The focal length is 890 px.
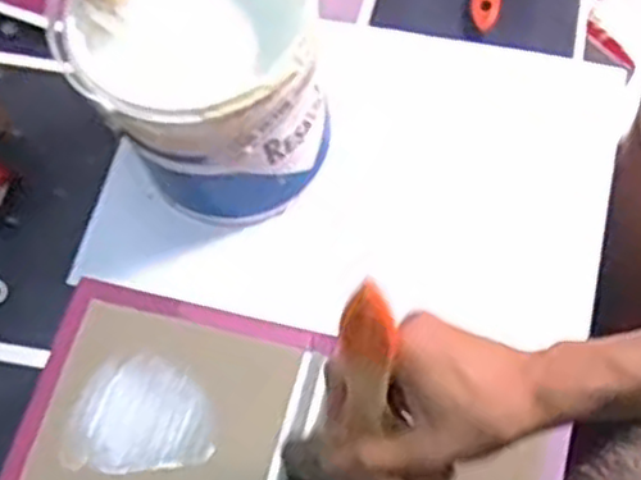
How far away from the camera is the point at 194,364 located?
2.040 ft

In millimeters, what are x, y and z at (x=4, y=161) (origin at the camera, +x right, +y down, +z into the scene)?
(-285, -70, 858)

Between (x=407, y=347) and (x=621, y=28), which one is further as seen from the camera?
(x=621, y=28)

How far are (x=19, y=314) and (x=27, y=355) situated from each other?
0.152ft

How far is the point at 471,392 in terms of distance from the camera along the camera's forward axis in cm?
44.3

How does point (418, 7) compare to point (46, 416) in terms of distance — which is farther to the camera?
point (418, 7)

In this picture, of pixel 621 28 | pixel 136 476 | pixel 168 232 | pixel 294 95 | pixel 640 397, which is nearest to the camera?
pixel 640 397

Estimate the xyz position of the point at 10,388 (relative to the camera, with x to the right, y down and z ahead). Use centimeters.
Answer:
(-25.4, 12.5, 77.1)

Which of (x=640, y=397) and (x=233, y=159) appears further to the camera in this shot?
(x=233, y=159)

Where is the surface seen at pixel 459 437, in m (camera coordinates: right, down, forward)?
(0.071, 0.101, 0.447)

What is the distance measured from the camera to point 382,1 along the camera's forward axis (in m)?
0.895

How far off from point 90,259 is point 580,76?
0.484 m

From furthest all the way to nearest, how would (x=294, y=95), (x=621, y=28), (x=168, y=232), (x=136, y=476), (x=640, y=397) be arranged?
(x=621, y=28) > (x=168, y=232) > (x=294, y=95) > (x=136, y=476) > (x=640, y=397)

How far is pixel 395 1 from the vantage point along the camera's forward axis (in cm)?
89.7

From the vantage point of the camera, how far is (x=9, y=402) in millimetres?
768

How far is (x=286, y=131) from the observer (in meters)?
0.711

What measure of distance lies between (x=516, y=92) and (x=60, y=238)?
444mm

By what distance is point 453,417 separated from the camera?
0.446 metres

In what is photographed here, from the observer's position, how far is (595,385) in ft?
1.418

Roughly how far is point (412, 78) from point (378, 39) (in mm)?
52

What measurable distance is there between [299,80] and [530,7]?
333 millimetres

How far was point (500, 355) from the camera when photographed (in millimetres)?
450

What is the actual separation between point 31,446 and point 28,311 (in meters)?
0.209
